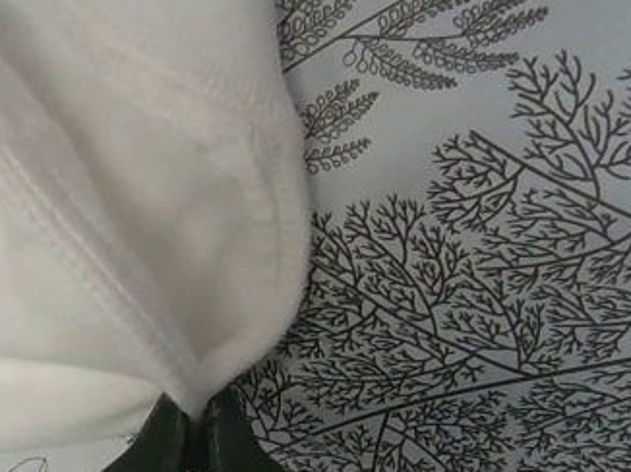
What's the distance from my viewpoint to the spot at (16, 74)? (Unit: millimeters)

Maybe 136 mm.

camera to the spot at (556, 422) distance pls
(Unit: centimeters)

Looks like 13.9 cm.

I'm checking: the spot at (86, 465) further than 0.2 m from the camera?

Nope

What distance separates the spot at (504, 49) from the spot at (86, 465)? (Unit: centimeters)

It comes to 12.4 cm.

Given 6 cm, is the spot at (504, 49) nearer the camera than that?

Nope

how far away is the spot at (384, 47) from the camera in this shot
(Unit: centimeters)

About 12.4 cm.

